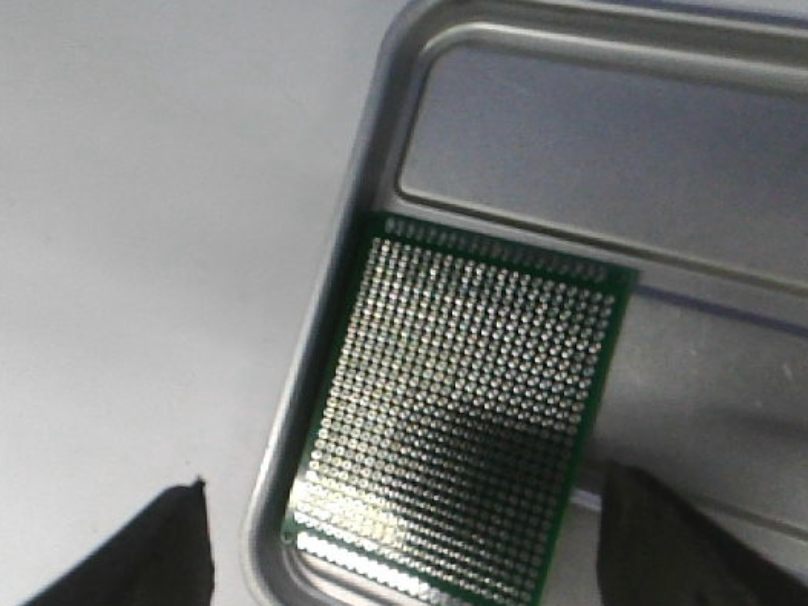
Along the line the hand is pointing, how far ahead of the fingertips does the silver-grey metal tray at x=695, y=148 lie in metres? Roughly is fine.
0.06
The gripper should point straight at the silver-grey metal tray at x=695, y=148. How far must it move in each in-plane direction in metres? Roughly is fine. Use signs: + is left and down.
[-0.06, -0.05]
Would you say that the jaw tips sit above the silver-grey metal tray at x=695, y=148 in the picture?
no
